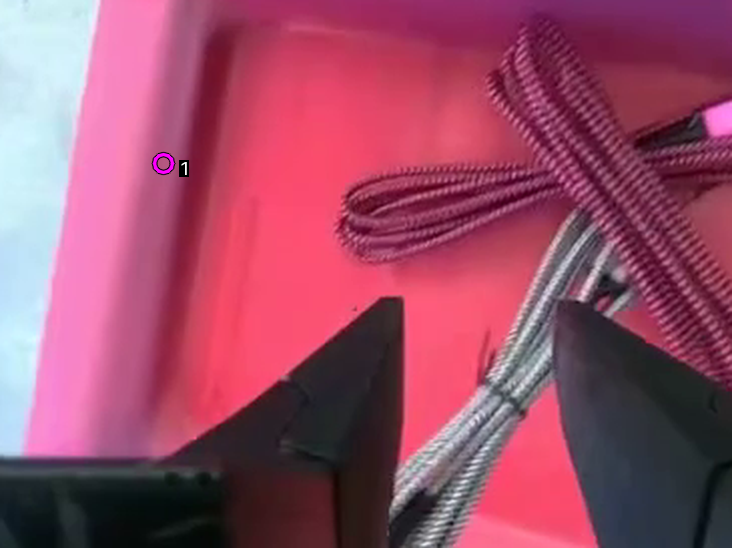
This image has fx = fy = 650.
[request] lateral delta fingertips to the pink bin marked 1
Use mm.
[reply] left by 107
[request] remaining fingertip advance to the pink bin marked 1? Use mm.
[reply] 134
